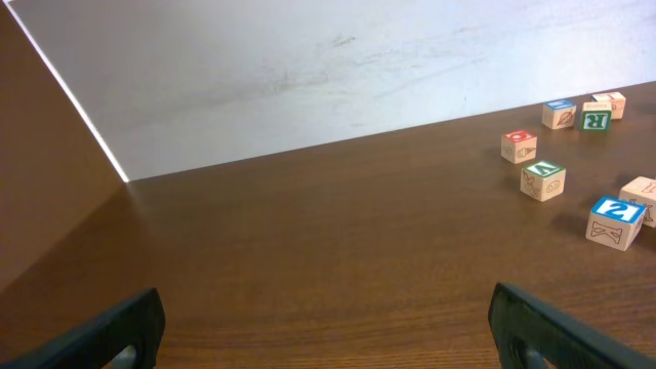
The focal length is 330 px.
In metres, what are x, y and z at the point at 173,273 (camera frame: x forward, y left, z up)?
(0.405, 0.190, -0.107)

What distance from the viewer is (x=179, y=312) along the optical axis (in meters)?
0.345

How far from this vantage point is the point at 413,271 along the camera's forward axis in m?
0.316

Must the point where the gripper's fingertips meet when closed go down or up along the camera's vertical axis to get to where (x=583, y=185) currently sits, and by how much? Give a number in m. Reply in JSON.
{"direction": "up", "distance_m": 0.034}

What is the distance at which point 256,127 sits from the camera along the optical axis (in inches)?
25.17

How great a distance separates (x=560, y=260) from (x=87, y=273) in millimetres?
560

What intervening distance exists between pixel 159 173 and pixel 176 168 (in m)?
0.047

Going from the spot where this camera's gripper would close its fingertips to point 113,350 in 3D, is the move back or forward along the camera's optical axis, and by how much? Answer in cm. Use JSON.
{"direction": "back", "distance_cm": 2.2}

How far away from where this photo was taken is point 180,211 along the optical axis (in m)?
0.541

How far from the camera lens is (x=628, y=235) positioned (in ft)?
0.887

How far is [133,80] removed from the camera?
2.010 feet

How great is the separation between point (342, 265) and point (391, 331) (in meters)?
0.092

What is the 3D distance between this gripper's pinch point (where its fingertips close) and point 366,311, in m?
0.213

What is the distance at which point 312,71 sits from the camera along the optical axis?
0.574 m

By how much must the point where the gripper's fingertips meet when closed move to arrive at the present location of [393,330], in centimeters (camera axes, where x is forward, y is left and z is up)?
(17.4, -5.3, -8.4)

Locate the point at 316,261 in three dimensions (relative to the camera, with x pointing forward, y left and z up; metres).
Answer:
(0.360, 0.014, -0.083)

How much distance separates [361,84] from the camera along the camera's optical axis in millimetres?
580

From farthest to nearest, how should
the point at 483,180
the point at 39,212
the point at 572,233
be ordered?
1. the point at 39,212
2. the point at 483,180
3. the point at 572,233

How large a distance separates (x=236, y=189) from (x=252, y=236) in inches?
6.08

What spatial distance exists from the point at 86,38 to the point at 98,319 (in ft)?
2.275

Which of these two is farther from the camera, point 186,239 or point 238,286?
point 186,239

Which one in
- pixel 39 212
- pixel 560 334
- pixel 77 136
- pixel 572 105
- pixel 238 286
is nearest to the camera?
pixel 560 334

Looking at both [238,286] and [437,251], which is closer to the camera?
[437,251]

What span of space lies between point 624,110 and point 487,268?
1.254ft

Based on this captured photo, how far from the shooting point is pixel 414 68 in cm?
55.8

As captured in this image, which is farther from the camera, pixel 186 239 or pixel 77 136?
pixel 77 136

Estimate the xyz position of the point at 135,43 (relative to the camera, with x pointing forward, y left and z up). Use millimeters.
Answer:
(577, 338, 248)
